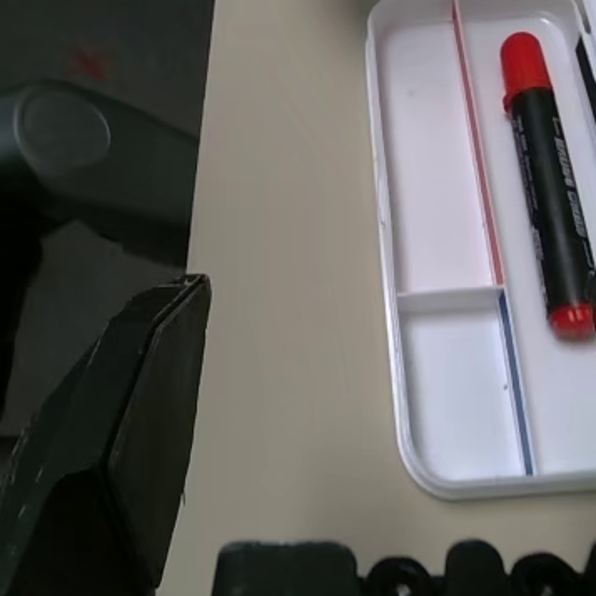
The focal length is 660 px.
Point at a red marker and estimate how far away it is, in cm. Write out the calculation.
Location: (553, 202)
Edge pixels: (527, 190), (574, 181)
Apparent span = √((574 − 527)² + (190 − 181)²) = 48 px
Real span ≈ 1.7 cm
Depth = focal length × real span ÷ apparent span = 660 × 1.7 ÷ 48 = 23.4 cm
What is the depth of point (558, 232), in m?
0.223
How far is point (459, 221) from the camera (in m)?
0.242
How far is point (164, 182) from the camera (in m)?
0.462
